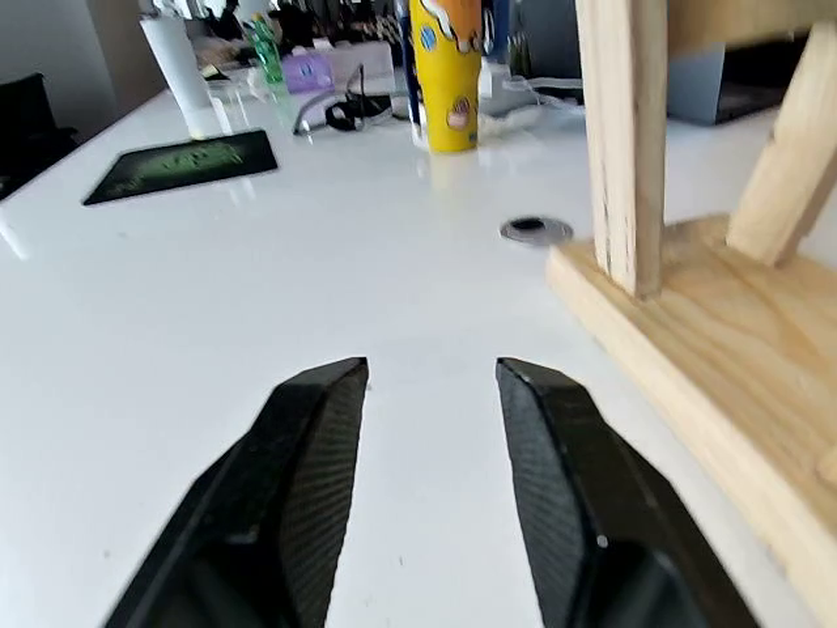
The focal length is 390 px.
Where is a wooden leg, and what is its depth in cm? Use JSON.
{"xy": [623, 39], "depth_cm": 14.6}
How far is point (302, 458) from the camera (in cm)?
6.2
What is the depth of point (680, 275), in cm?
22.6
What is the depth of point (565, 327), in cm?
23.8
